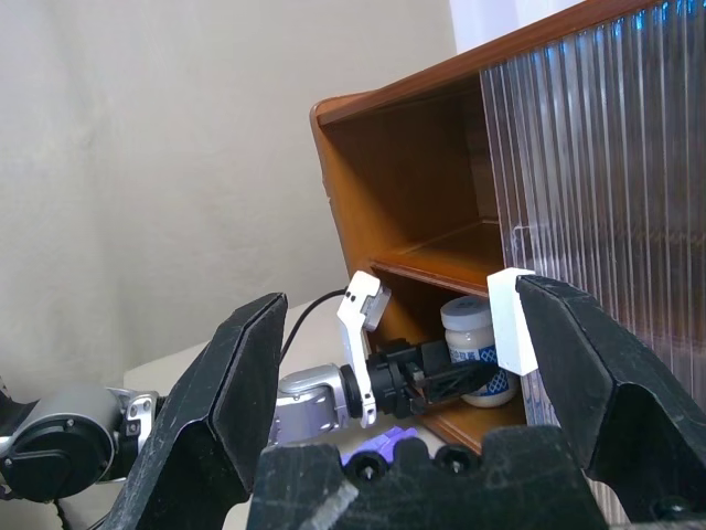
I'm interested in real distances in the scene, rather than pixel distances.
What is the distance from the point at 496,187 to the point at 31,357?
32.94 inches

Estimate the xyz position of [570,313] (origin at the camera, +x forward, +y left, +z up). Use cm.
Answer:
(8.3, -4.3, -0.9)

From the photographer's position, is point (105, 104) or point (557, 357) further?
point (105, 104)

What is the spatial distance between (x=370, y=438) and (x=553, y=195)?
303mm

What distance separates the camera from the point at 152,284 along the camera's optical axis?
31.50 inches

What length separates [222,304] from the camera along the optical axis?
33.58 inches

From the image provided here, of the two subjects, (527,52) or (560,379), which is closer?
(560,379)

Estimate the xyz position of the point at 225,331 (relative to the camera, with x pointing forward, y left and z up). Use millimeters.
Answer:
(87, 25, -13)

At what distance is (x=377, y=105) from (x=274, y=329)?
0.874 feet

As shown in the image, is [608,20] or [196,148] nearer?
[608,20]

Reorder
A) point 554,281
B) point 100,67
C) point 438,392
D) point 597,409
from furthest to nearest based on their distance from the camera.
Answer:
point 100,67 → point 438,392 → point 554,281 → point 597,409

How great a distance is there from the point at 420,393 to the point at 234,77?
26.72 inches

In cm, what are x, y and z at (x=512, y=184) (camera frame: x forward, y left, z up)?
(24.3, -9.3, 4.5)

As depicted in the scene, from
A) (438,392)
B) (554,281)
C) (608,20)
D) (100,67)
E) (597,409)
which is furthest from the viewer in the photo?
(100,67)

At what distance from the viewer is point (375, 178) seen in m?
0.437

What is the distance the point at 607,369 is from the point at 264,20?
2.905 ft

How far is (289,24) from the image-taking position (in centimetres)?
80.8

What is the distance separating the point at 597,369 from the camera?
7.1 centimetres

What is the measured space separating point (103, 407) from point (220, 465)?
29.5 cm

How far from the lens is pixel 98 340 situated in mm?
782

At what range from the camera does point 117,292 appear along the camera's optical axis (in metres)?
0.781

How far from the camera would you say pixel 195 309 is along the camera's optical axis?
0.836 metres

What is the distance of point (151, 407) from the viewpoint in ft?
1.080
